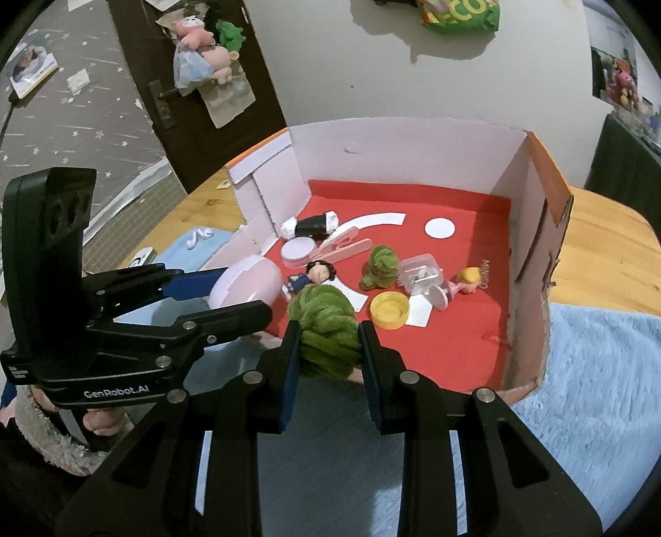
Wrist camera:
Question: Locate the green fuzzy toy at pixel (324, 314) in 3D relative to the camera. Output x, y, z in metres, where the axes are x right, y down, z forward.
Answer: -0.001, 0.023, 0.112

